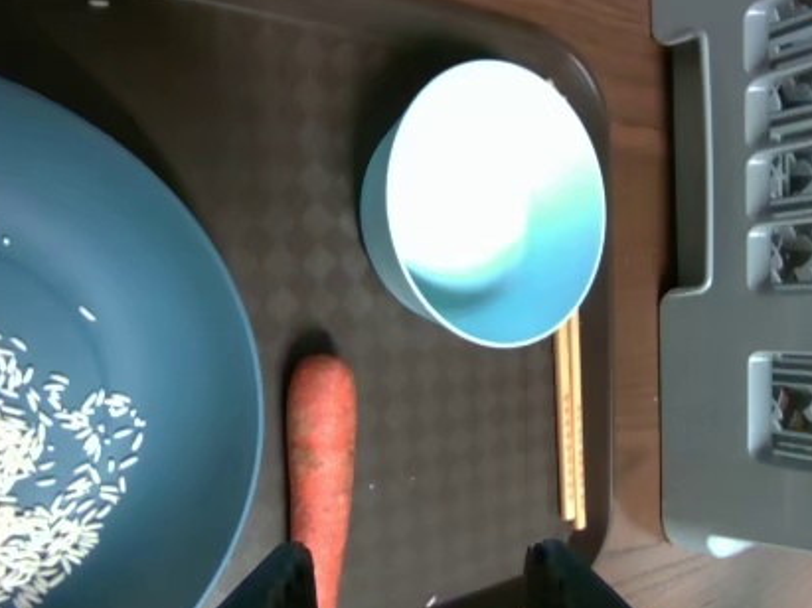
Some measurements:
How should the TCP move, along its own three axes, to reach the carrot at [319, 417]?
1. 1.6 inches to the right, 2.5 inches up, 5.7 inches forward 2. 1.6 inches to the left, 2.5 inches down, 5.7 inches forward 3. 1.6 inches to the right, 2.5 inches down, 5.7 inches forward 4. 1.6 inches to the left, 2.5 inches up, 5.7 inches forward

2.

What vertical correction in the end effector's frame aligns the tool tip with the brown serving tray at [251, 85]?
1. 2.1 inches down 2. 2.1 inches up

2.

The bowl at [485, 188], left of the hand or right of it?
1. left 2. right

2.

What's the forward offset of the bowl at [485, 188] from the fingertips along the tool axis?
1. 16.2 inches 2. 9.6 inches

2.

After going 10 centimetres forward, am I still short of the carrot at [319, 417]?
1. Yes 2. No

1.

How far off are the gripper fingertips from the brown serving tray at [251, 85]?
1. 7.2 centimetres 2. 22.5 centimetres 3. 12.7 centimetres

2.

